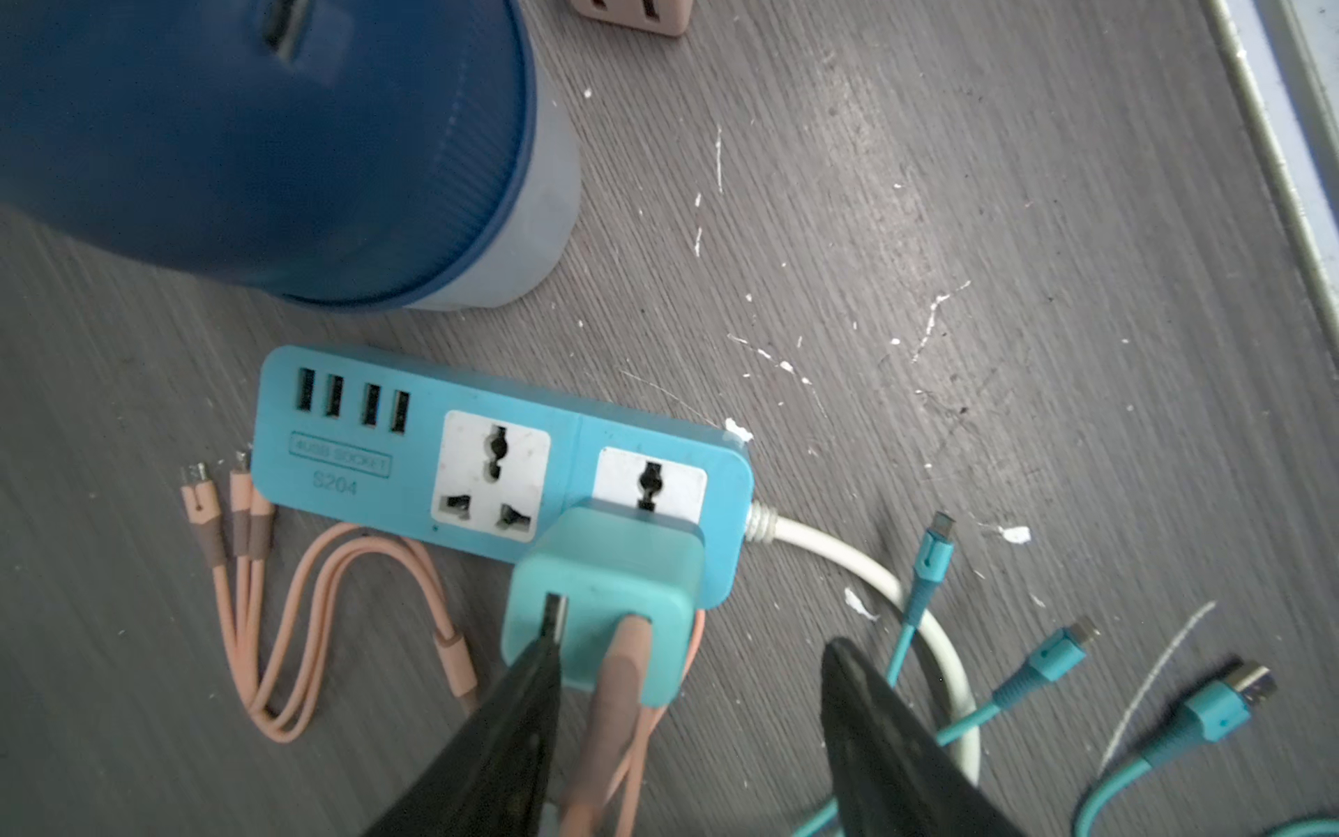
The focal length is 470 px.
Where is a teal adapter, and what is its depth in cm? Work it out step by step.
Location: (621, 559)
Endpoints: (512, 578), (693, 619)
Apparent size = sqrt((693 - 512)^2 + (619 - 578)^2) = 186 px
Physical size: about 3.7 cm
Distance = focal length * physical size / apparent size = 470 * 3.7 / 186 = 9.3 cm
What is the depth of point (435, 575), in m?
0.172
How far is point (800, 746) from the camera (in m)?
0.175
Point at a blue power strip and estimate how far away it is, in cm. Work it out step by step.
Location: (402, 446)
Endpoints: (257, 412), (744, 526)
Apparent size = sqrt((744 - 257)^2 + (526 - 412)^2) = 500 px
Physical size: about 15.3 cm
Distance = focal length * physical size / apparent size = 470 * 15.3 / 500 = 14.4 cm
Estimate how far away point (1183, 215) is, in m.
0.153
